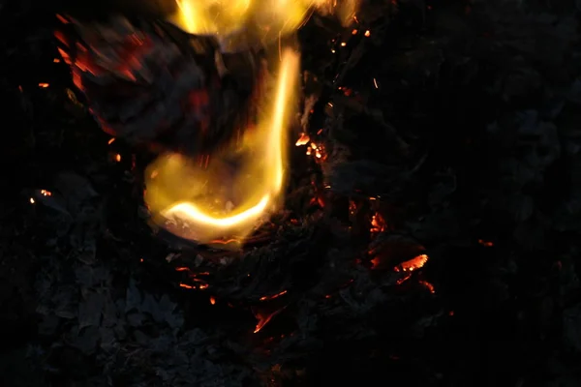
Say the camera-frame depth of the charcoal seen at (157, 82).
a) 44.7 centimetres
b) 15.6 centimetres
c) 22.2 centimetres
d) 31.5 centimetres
a) 44.7 centimetres
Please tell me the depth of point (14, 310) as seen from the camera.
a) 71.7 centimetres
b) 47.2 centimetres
b) 47.2 centimetres
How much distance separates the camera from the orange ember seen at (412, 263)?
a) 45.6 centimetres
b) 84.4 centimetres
a) 45.6 centimetres
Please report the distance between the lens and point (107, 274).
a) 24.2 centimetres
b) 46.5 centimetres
b) 46.5 centimetres
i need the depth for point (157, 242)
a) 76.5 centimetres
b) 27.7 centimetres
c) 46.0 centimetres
c) 46.0 centimetres
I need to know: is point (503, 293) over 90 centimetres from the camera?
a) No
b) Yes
a) No
